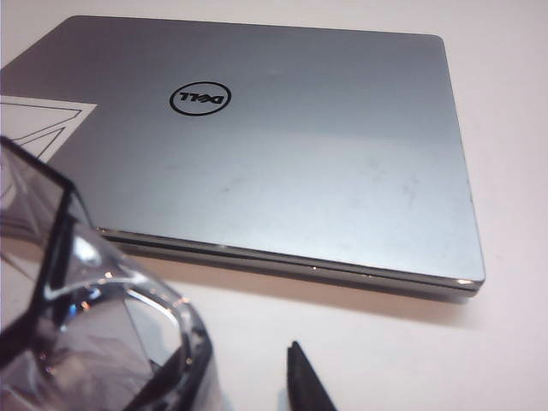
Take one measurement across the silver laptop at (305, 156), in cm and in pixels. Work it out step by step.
Real size ~ 25.6 cm
Edge pixels: (15, 139), (465, 166)
Apparent size = sqrt((465 - 15)**2 + (166 - 139)**2) = 451 px
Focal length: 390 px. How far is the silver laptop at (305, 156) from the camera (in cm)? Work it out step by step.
Depth = focal length * real size / apparent size = 390 * 25.6 / 451 = 22.1 cm
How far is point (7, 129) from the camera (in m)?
0.238
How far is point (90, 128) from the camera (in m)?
0.237
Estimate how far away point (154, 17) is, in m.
0.399
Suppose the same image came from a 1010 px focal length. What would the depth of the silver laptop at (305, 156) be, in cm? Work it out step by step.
Depth = focal length * real size / apparent size = 1010 * 25.6 / 451 = 57.3 cm
